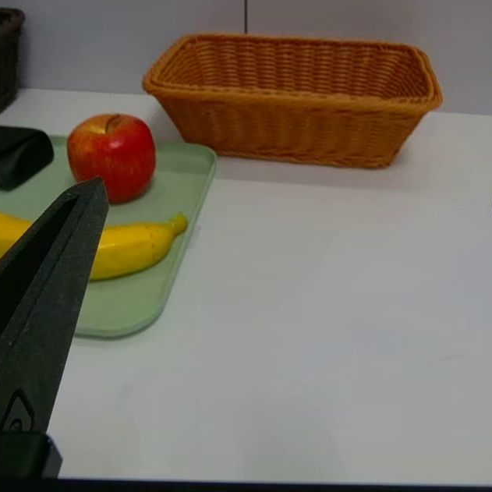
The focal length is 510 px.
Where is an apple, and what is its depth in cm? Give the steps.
Location: (111, 143)
Edge pixels: (111, 114), (111, 203)
Span in the image = 203 - 114 = 89 px
Real span: about 8.1 cm
Depth = focal length * real span / span in the image = 510 * 8.1 / 89 = 46.4 cm
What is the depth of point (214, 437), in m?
0.284
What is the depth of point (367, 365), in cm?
32.6
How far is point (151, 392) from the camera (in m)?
0.309
